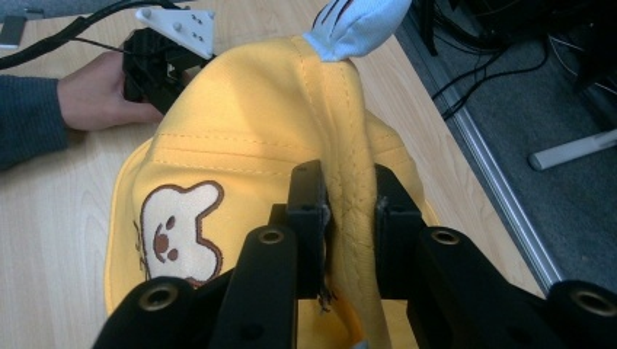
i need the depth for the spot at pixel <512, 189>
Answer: I'd say 1.198 metres.
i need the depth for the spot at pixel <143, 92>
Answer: I'd say 0.317 metres.
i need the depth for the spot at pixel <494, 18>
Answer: I'd say 1.307 metres.
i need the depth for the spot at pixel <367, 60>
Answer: I'd say 0.486 metres.
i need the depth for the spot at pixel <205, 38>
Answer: I'd say 0.301 metres.
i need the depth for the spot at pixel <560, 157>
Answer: I'd say 1.251 metres.
